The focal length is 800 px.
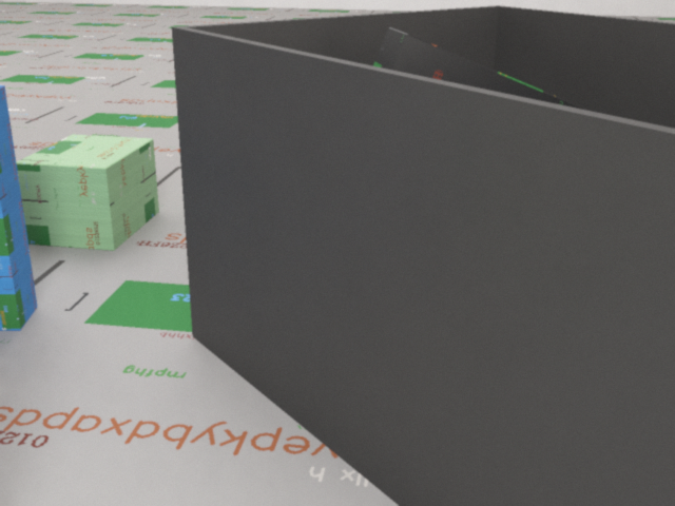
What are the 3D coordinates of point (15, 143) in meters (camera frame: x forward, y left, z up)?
(1.100, 0.445, 0.151)

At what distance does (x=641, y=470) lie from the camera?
28.4 centimetres

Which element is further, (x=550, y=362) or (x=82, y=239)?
(x=82, y=239)

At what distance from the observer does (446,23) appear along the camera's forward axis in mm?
632

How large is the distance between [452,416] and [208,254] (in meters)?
0.231

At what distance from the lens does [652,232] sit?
10.20 inches

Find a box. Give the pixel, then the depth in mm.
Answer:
(89, 191), 718 mm

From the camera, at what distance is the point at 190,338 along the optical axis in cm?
58.1

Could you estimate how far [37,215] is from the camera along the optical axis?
2.416 ft

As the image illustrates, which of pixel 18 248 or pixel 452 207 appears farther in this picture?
pixel 18 248

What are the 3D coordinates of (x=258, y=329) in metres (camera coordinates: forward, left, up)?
(0.496, 0.049, -0.048)

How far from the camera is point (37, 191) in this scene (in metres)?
0.727

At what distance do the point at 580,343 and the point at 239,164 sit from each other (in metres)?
0.245

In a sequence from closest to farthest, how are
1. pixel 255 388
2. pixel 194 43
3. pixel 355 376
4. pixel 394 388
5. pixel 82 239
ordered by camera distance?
pixel 394 388, pixel 355 376, pixel 194 43, pixel 255 388, pixel 82 239

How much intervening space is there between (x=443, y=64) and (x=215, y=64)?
13.6 cm

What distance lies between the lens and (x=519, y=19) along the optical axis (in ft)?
2.121

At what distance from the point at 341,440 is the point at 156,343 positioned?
0.619 ft

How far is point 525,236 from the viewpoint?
0.303 meters
